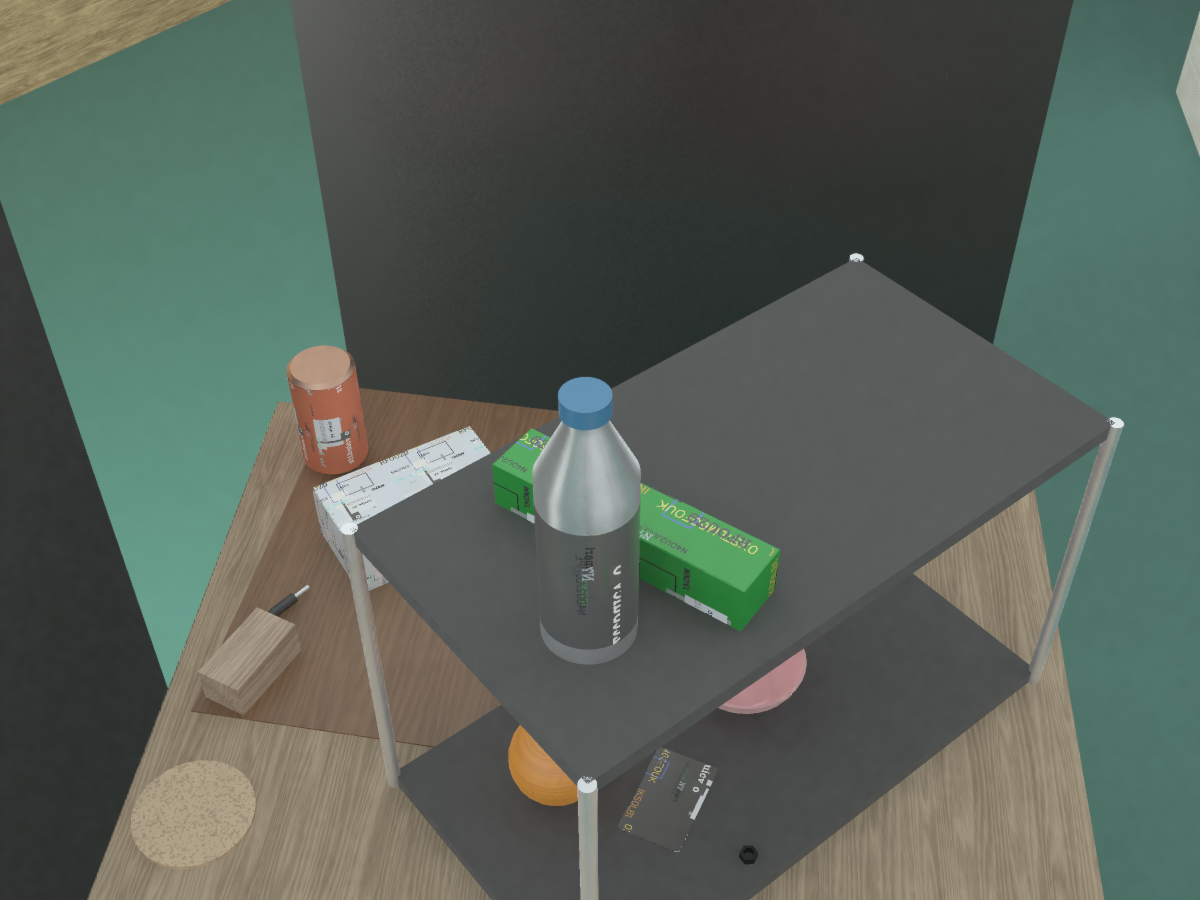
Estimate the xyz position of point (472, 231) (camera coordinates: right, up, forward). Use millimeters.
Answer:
(-152, 261, 1739)

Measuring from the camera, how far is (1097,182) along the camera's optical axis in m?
3.18

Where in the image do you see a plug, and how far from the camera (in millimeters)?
(287, 602), 1345 millimeters

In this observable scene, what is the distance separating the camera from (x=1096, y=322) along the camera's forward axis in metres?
2.83

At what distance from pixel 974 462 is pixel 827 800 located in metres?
0.32

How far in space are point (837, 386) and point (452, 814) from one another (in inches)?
18.15

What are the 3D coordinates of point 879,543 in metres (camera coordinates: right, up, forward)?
(0.190, -0.064, 0.991)

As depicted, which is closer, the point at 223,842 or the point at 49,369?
the point at 223,842

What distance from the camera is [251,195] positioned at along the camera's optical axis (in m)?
3.16

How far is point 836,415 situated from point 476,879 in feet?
1.51

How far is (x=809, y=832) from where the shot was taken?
1.16 m

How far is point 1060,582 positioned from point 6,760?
1.07 m

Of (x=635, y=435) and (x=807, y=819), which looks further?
(x=807, y=819)

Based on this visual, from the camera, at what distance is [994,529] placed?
142.2cm

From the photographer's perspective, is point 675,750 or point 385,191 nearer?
point 675,750

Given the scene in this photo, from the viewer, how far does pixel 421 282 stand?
1.80m

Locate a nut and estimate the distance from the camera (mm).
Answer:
(750, 850), 1149 mm

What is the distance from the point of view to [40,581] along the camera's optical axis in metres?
1.57

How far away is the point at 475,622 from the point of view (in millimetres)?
943
